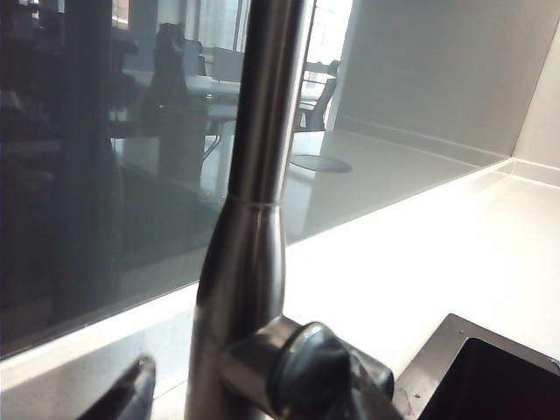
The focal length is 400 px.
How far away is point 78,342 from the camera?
7.79 inches

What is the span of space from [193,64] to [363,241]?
269mm

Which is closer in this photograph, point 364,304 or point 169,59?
point 169,59

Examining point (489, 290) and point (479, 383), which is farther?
point (489, 290)

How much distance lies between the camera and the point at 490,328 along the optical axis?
0.351m

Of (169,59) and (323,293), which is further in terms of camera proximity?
(323,293)

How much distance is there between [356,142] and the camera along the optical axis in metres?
0.384

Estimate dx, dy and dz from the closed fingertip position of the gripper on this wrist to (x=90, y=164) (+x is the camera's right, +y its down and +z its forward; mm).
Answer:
(-82, -60, 89)

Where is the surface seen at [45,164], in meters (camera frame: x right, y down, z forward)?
(-0.103, -0.020, 0.170)

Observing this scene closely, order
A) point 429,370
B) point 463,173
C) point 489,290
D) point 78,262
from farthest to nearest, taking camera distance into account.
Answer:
point 463,173 > point 489,290 > point 429,370 > point 78,262

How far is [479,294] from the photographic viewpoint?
40.8 centimetres

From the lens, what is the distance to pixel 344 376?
0.099 metres

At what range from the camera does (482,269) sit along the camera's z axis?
1.535 ft

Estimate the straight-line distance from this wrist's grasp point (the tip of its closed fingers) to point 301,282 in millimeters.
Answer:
250

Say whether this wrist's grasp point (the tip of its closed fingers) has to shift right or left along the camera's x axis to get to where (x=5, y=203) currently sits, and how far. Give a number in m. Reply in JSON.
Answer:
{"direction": "left", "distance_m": 0.107}

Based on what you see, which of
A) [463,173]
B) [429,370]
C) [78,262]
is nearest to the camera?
[78,262]

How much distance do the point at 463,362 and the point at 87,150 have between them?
298 mm

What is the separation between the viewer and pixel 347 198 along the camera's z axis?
402 millimetres

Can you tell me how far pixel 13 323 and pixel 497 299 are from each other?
405 mm

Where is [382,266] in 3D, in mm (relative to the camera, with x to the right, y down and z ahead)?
(105, 61, 438)

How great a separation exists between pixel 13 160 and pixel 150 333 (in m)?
0.112

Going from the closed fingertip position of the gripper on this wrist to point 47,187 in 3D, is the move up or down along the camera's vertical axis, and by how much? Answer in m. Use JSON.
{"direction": "up", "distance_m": 0.048}

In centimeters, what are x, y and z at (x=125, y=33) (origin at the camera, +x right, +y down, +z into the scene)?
(-7.1, -7.8, 17.6)

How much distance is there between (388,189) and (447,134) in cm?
18.4

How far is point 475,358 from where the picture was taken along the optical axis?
0.316 metres

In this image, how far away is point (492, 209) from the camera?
0.741 m

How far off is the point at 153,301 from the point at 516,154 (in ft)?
3.712
